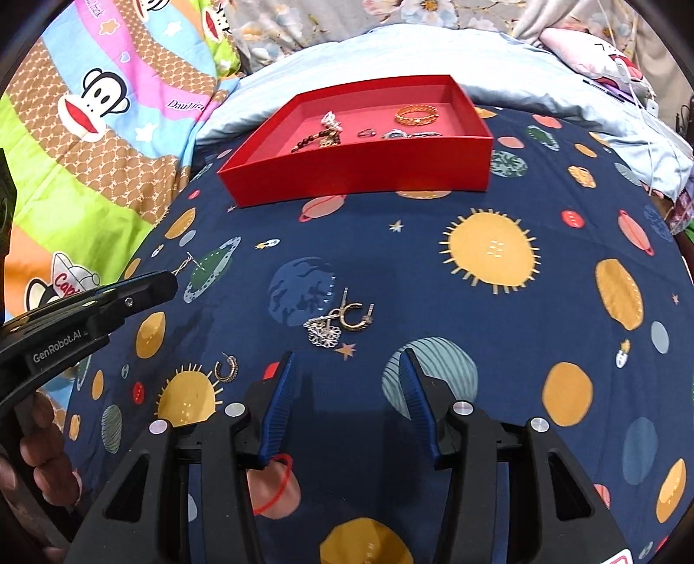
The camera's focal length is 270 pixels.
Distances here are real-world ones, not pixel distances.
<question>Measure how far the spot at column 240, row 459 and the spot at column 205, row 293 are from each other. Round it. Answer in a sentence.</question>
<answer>It's about 17 cm.</answer>
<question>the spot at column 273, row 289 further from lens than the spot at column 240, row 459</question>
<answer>Yes</answer>
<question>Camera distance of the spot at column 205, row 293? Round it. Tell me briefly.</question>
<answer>About 20 cm from the camera.</answer>
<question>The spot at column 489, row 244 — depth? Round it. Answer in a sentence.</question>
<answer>It's about 16 cm away.</answer>
